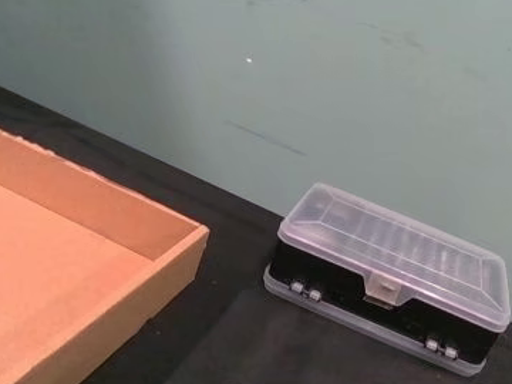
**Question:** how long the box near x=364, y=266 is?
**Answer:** 15.1 cm

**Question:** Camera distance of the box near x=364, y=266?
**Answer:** 34.7 cm

